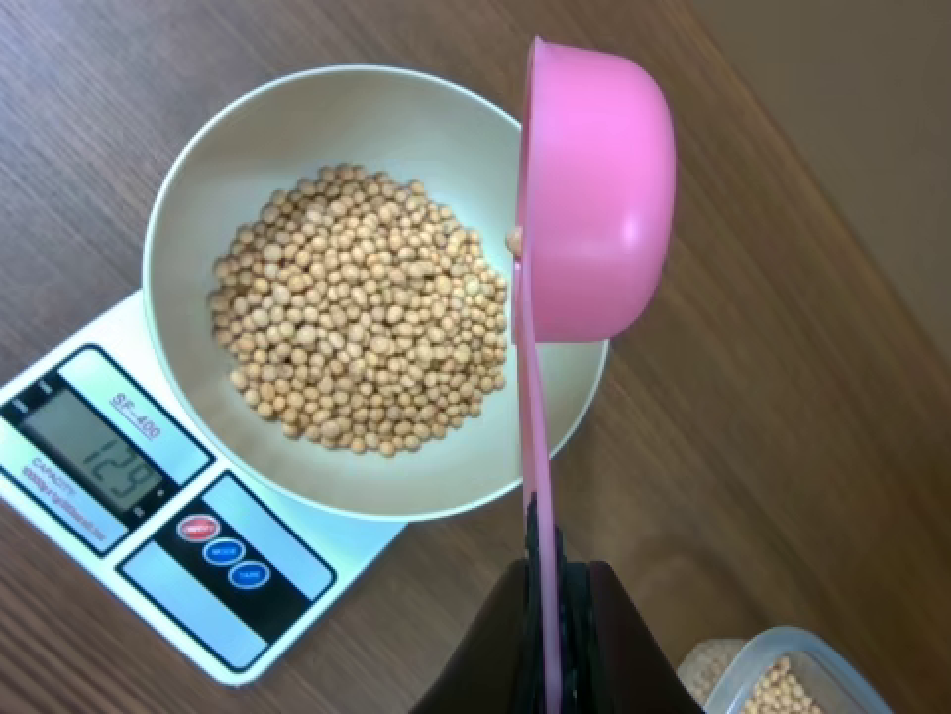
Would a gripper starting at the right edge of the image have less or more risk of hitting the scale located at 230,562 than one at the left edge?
less
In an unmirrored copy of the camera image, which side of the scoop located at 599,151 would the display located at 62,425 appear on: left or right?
left
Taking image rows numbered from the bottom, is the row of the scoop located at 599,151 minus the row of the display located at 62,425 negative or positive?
positive
